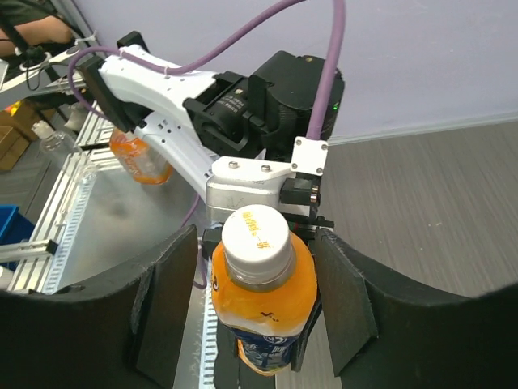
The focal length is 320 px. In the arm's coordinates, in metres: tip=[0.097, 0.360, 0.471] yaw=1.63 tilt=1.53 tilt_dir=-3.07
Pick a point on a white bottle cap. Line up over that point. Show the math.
White bottle cap: at (256, 239)
Spot straight below the gripper: (254, 232)
Offset right in the image ≈ 0.003 m
Offset up in the image ≈ -0.012 m
Image right, in the arm's axes = (cos(yaw), sin(yaw)) = (cos(1.63), sin(1.63)) = (-0.059, 0.998)
Image up, in the arm's axes = (-sin(yaw), cos(yaw)) = (-0.998, -0.059)
Move = offset right * image right + offset up * image up = 0.003 * (-0.059, 0.998) + (-0.012) * (-0.998, -0.059) = (0.012, 0.004) m
Target = tip + move = (0.097, 0.360) + (0.012, 0.004) = (0.109, 0.364) m
Distance to move = sqrt(0.012^2 + 0.004^2) = 0.013 m
Lined up before moving (within 0.02 m)? 0.013 < 0.02, so yes
